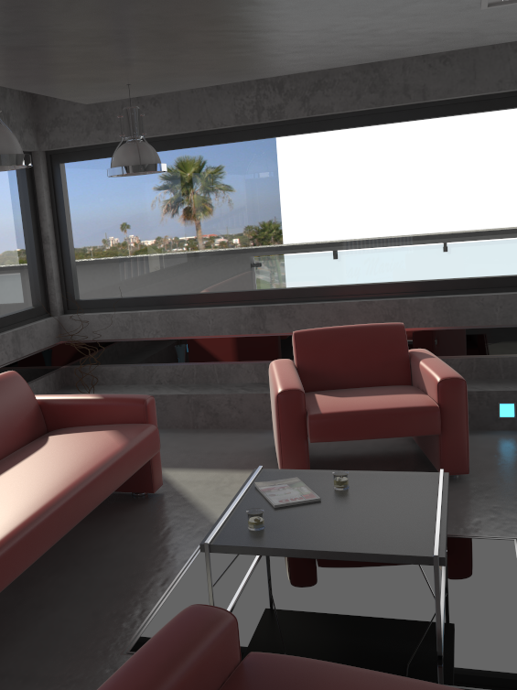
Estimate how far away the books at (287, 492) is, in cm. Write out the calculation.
Edge pixels: (254, 483), (320, 500)
Real size ≈ 32.8 cm
Size in the image = √((320 − 254)² + (500 − 483)²) = 68 px
Focal length ≈ 810 px
Distance from the camera = focal length × real size ÷ size in the image = 810 × 32.8 ÷ 68 = 390.7 cm
